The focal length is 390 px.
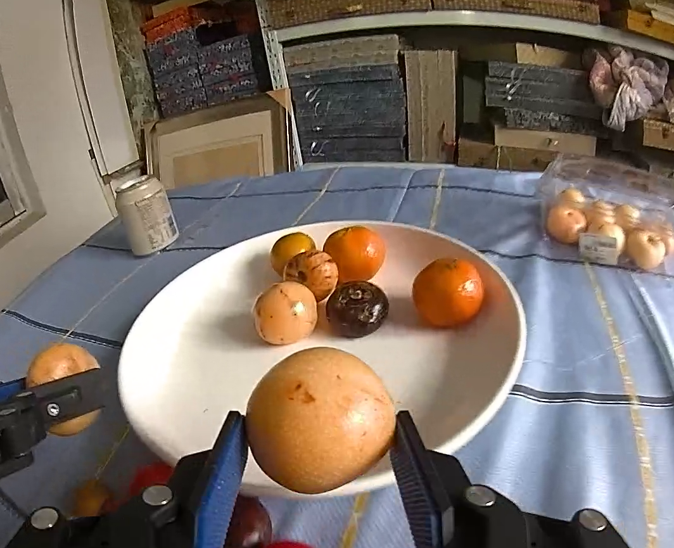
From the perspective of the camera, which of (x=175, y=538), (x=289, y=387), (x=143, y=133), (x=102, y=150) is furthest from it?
(x=143, y=133)

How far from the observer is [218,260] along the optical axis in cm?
32.2

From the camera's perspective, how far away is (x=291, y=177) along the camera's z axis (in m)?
0.593

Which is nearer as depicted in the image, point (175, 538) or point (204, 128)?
point (175, 538)

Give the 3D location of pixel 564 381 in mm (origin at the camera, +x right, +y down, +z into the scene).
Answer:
(141, 61, 204)

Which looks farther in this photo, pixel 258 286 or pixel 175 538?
pixel 258 286

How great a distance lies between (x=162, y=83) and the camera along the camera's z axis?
1415mm

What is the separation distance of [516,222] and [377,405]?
0.350m

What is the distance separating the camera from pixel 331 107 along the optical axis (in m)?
1.266

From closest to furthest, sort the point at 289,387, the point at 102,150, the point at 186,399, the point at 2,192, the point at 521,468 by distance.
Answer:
1. the point at 289,387
2. the point at 521,468
3. the point at 186,399
4. the point at 2,192
5. the point at 102,150

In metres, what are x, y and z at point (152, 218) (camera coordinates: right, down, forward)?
(-0.215, -0.070, 0.419)

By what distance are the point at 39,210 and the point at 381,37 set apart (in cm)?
131.5

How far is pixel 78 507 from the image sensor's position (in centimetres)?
14.1

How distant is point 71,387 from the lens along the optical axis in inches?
5.12

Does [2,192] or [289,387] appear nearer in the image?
[289,387]

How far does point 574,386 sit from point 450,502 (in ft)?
0.591

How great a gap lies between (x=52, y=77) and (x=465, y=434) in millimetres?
1602

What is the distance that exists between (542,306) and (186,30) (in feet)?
5.333

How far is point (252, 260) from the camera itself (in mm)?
335

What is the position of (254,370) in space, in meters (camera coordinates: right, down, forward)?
(-0.052, 0.061, 0.239)

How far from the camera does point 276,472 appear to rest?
98 millimetres

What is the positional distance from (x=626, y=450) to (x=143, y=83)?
6.009 ft

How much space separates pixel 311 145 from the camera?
1359 millimetres
